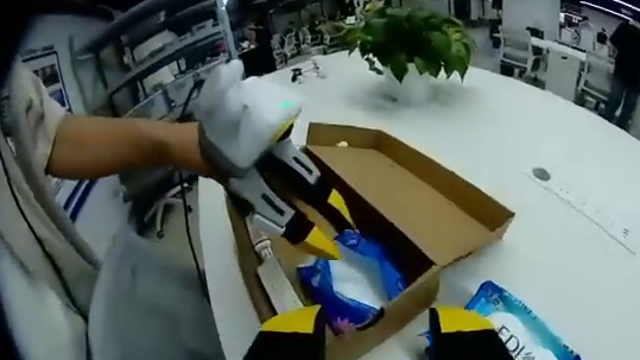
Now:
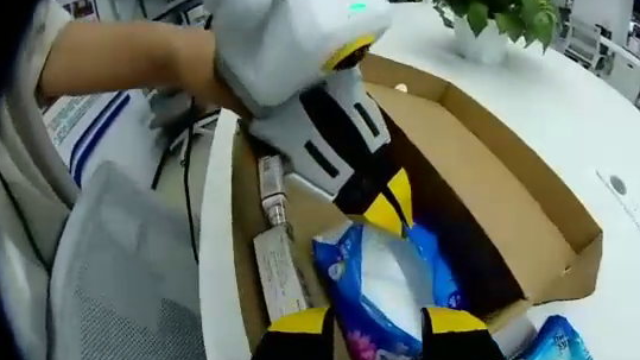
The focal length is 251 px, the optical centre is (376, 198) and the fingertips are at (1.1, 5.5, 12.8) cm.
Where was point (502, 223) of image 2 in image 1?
[418, 225]
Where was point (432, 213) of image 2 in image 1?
[371, 229]
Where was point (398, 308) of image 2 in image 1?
[359, 296]
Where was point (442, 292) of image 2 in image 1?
[390, 279]
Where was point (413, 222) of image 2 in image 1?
[360, 240]
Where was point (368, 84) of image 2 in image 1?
[314, 146]
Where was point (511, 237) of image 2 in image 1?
[424, 231]
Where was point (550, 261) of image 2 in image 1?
[463, 243]
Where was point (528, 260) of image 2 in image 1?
[440, 243]
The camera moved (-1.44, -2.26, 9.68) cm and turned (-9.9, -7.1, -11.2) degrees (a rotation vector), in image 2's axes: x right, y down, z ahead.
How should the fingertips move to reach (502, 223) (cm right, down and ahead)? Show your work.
In image 1: (418, 225)
Lens distortion: too large to triangulate
Depth by eye ≈ 16.6 cm
Right of the camera ≈ 9.3 cm
Down from the camera ≈ 1.8 cm
Offset = (right, down, depth) − fingertips = (9.3, 1.8, 16.6) − (1.1, 5.5, 12.8) = (8.2, -3.7, 3.8) cm
Is that point where the fingertips would close? no
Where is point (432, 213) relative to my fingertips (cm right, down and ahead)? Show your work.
In image 1: (371, 229)
Lens distortion: small
With the camera's turn undone = (371, 229) rotated by (9.9, 7.1, 11.2) degrees = (400, 187)
Parallax in x = 400 − 432 = -32 px
Pixels from centre = 400 − 376 = 24 px
Depth = (focal length × move right − pixels from centre × move ahead) ÷ parallax = (251 × (-1.44) − 24 × 9.68) ÷ (-32) = (-361.44 − 232.32) ÷ (-32) = -593.76 ÷ (-32) = 18.6 cm
Right of the camera ≈ 4.3 cm
Down from the camera ≈ 1.1 cm
Offset = (right, down, depth) − fingertips = (4.3, 1.1, 18.6) − (1.1, 5.5, 12.8) = (3.2, -4.4, 5.8) cm
Is that point where the fingertips would close? no
